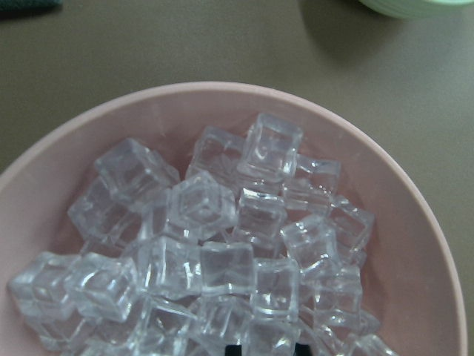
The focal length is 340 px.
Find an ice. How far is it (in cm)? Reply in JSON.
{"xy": [226, 262], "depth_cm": 15.9}
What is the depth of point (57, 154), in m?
0.12
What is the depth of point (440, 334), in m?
0.15
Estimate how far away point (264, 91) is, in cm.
13.4
